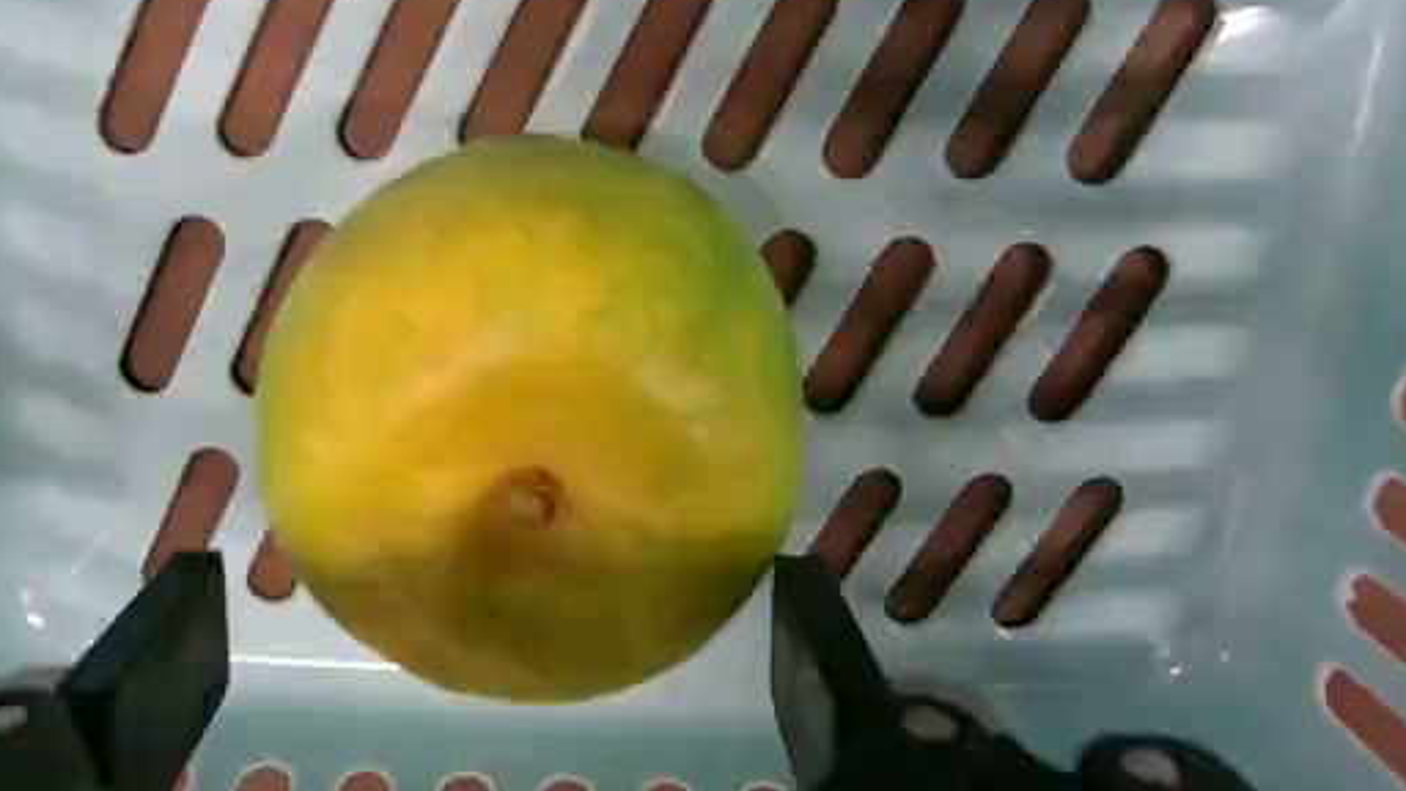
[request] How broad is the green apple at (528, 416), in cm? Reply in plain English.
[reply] That'd be about 7.4 centimeters.
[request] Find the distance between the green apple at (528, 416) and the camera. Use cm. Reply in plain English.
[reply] The depth is 12.8 centimeters.
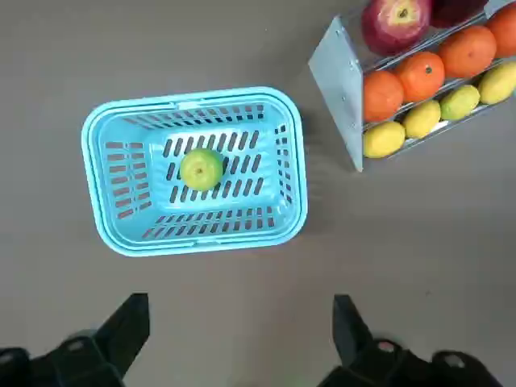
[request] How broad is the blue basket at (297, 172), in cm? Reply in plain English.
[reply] That'd be about 32.0 centimeters.
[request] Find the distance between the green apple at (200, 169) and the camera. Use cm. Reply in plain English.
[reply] The depth is 57.1 centimeters.
